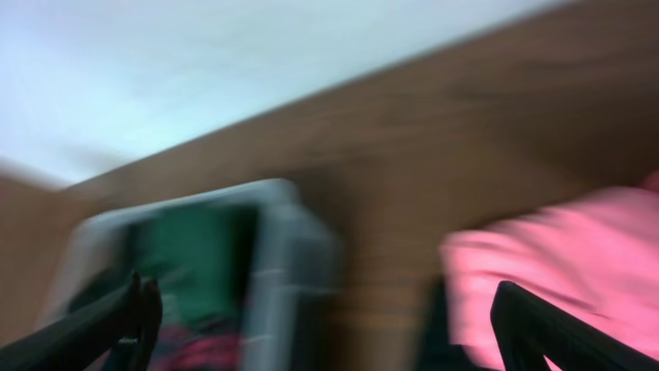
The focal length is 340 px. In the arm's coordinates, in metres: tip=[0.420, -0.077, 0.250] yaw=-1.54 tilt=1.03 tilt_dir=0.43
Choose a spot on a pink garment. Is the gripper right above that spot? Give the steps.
Pink garment: at (575, 251)
Where the gripper would land: (483, 340)
Gap right in the picture ≈ 0.078 m
Gap up in the picture ≈ 0.058 m
Picture right, in the arm's axes = (cos(yaw), sin(yaw)) = (cos(-1.54), sin(-1.54)) = (0.031, -1.000)
Picture up, in the arm's axes = (-sin(yaw), cos(yaw)) = (1.000, 0.031)
Move = gap right × picture right + gap up × picture up = 0.078 × (0.031, -1.000) + 0.058 × (1.000, 0.031) = (0.060, -0.076) m
Goal = tip + move = (0.420, -0.077) + (0.060, -0.076) = (0.480, -0.153) m
Distance to move = √(0.060² + (-0.076)²) = 0.097 m
Lined up (within 0.02 m)? 0.097 ≥ 0.02, so no
